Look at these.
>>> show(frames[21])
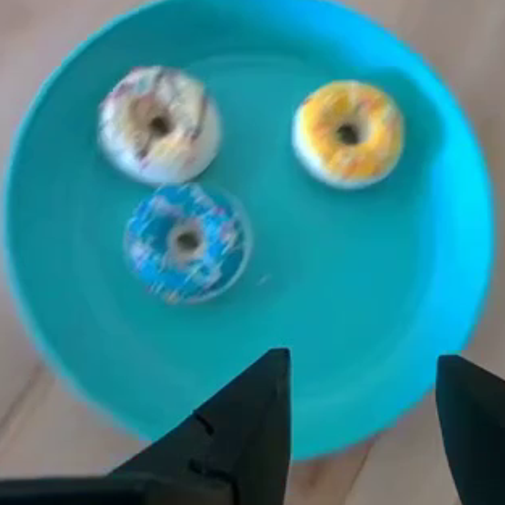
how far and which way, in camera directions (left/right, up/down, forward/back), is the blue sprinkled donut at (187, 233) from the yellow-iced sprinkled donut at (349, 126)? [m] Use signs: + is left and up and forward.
0.067, -0.050, -0.022
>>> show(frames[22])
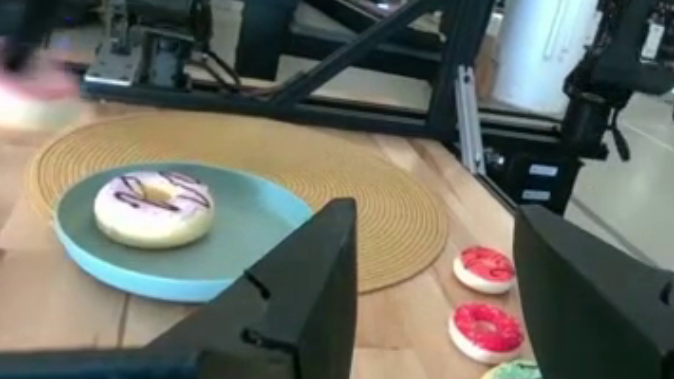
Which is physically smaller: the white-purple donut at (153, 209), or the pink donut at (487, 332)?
pink donut
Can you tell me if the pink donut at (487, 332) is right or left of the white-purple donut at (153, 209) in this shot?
right
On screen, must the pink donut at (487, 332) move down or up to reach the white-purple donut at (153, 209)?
up
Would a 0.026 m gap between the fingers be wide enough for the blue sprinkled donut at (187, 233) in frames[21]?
no
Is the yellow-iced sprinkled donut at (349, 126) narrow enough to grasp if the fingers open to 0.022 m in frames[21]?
no
